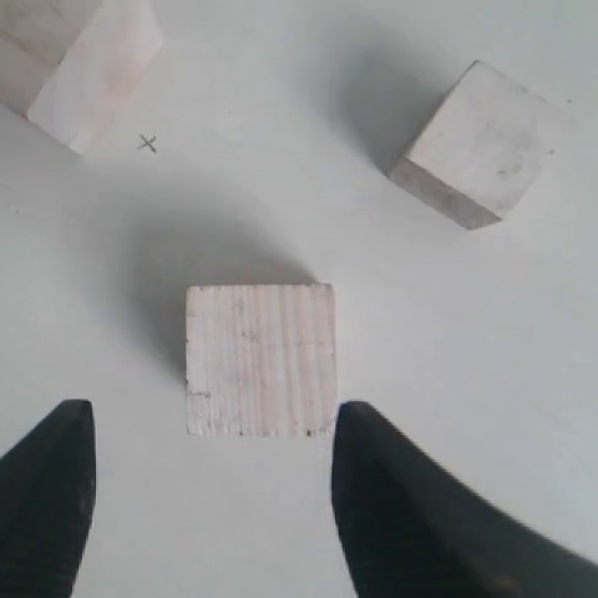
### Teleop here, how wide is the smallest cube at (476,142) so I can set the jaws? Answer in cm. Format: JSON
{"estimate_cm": 3.8}

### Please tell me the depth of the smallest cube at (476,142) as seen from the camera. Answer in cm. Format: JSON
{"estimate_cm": 20.4}

